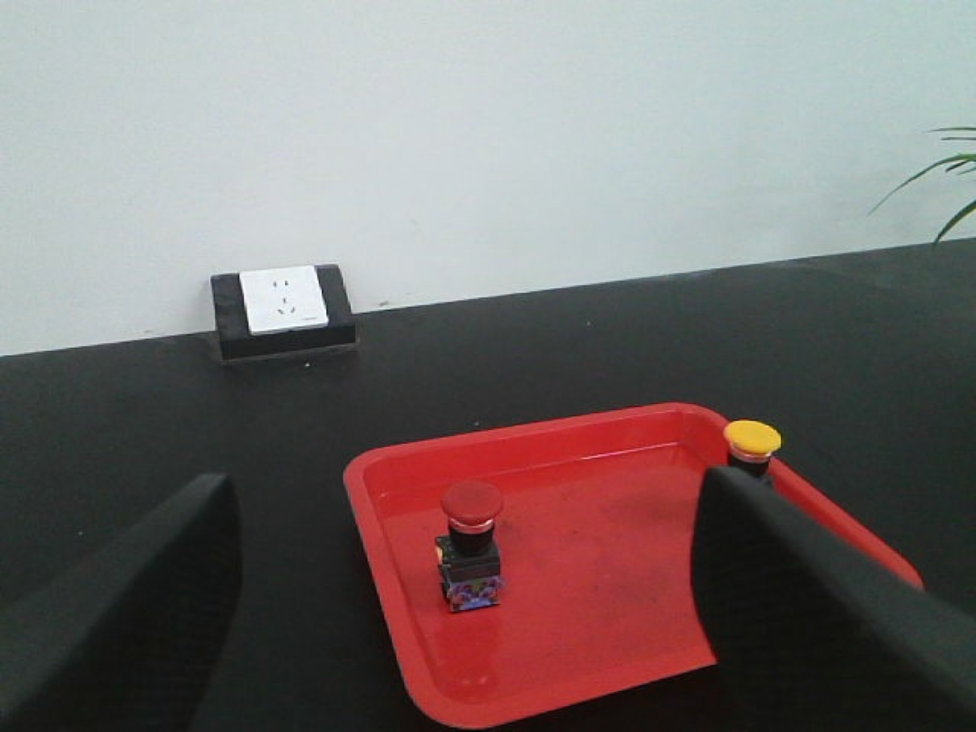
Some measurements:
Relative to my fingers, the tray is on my right.
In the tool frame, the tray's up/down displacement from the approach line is 27 centimeters down.
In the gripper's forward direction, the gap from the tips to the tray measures 28 centimeters.
